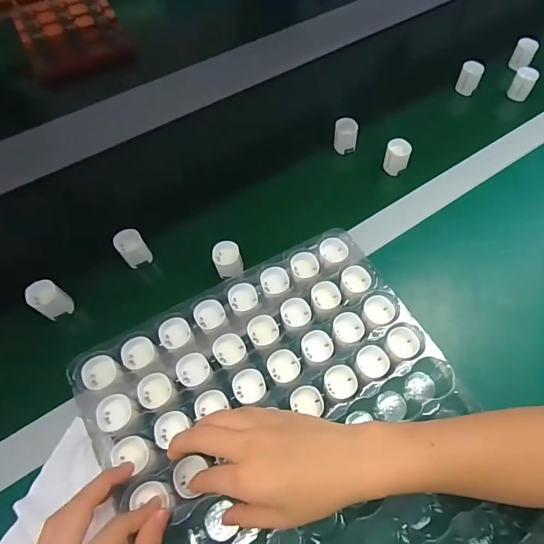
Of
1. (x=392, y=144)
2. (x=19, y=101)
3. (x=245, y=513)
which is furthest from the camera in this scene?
(x=19, y=101)

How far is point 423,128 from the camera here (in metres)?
0.633

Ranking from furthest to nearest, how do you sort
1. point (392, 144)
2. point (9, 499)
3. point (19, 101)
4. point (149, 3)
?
1. point (19, 101)
2. point (149, 3)
3. point (392, 144)
4. point (9, 499)

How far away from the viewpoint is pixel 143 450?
0.322m

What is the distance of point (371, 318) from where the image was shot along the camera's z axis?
0.366 m

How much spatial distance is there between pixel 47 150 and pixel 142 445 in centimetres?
85.3

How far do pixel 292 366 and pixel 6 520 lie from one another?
0.266 m

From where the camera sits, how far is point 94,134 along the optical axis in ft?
3.236

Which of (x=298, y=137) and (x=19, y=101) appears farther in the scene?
(x=19, y=101)

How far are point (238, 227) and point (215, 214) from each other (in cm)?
4.3

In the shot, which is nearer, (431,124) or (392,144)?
(392,144)

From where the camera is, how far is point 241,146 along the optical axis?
0.645 m

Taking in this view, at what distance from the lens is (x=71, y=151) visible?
3.238 feet

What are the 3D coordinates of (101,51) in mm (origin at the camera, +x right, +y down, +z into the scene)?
(-265, -349, 674)

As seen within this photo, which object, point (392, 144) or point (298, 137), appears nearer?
point (392, 144)

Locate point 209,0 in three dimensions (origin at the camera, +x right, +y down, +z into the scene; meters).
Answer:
(-0.127, -0.584, 0.892)

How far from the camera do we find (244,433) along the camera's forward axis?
0.269 meters

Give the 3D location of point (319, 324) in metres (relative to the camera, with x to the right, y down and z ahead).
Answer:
(0.049, 0.053, 0.374)

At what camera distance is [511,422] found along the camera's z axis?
0.298 meters

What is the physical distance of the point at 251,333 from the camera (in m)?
0.371

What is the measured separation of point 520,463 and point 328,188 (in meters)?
0.507

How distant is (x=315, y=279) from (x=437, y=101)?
1.405ft

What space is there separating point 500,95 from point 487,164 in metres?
0.178
